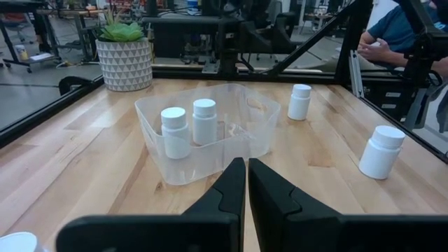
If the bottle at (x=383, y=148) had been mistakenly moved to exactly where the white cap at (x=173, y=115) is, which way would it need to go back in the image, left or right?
Right

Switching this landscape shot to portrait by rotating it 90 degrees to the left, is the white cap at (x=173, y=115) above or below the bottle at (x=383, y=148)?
Below

